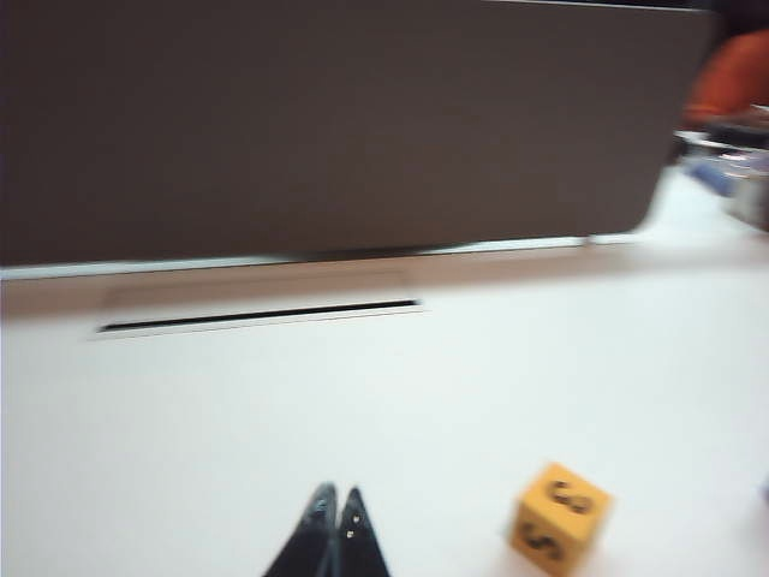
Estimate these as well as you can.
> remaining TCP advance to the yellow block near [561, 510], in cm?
19.5 cm or so.
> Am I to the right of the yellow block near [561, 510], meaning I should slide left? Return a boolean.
false
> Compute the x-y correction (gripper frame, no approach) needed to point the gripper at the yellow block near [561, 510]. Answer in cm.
Shift 12.3 cm to the right and 23.8 cm down.
